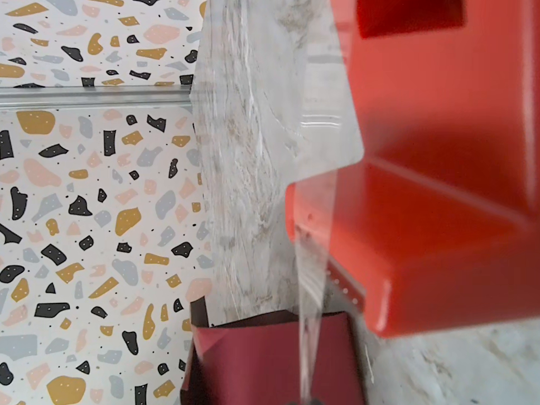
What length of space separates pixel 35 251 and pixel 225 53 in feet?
1.905

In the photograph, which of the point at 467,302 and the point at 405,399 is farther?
the point at 405,399

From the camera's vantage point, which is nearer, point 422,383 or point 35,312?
point 422,383

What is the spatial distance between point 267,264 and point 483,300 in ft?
1.062

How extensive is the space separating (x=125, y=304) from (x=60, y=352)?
0.449 feet

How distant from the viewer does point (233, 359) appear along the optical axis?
0.182 metres

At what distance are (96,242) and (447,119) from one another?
84.4cm

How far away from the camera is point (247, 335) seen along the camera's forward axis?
0.183 metres

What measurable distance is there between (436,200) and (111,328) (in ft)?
2.763

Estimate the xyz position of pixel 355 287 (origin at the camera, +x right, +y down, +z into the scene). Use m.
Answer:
(0.014, 0.013, 0.060)

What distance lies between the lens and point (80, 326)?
0.782 m

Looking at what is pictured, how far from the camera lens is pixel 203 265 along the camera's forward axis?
851mm

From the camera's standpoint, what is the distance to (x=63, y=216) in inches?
31.53

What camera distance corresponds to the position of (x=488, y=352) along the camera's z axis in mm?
117

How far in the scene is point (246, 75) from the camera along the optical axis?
0.372m

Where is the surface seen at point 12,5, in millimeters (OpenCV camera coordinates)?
(-358, -260, 567)

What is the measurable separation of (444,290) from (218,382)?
0.515 feet

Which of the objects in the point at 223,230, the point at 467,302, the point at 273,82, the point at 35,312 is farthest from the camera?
the point at 35,312

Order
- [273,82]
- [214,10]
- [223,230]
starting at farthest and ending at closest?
[223,230], [214,10], [273,82]

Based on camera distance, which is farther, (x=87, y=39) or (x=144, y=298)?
(x=144, y=298)

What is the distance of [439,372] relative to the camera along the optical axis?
14.1 cm

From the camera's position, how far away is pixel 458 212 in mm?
59

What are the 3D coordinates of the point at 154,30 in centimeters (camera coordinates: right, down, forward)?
(-19.2, -27.2, 66.0)
